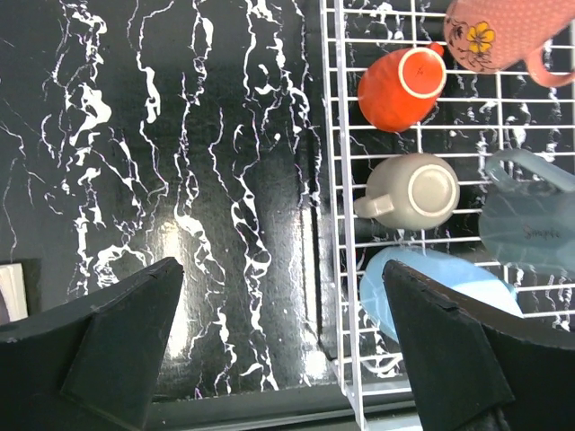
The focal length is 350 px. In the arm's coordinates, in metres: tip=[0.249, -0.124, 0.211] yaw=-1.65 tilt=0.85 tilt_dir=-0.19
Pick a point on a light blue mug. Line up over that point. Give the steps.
Light blue mug: at (527, 215)
Going straight down, the gripper lands at: (259, 234)
Offset right in the picture ≈ 0.214 m
Offset up in the picture ≈ 0.022 m
Picture right, in the arm's axes = (cos(yaw), sin(yaw)) = (cos(-1.65), sin(-1.65)) = (-0.079, -0.997)
Picture up, in the arm's axes = (-sin(yaw), cos(yaw)) = (0.997, -0.079)
Move = offset right × picture right + offset up × picture up = 0.214 × (-0.079, -0.997) + 0.022 × (0.997, -0.079) = (0.005, -0.215) m
Target = tip + move = (0.249, -0.124) + (0.005, -0.215) = (0.254, -0.339) m
Length of the move = √(0.005² + (-0.215)²) = 0.215 m
Already lined up (within 0.02 m)? 0.215 ≥ 0.02, so no
